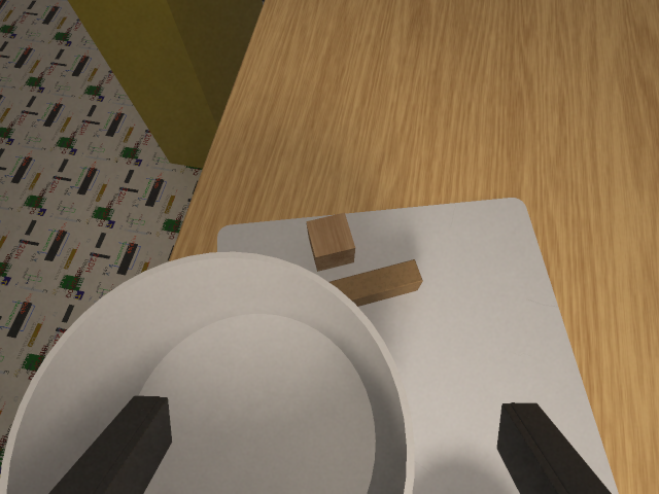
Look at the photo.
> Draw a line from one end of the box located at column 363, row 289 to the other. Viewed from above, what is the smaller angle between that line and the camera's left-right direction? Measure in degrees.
15 deg
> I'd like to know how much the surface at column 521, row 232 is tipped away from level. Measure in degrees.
0 deg
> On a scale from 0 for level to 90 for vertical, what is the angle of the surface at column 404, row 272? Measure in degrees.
0 deg
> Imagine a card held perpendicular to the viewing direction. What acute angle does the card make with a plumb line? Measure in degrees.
67 deg
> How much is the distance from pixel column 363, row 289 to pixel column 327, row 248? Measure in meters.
0.045m
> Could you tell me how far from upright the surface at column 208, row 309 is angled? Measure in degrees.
6 deg
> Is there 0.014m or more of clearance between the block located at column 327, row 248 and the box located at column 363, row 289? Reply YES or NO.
YES
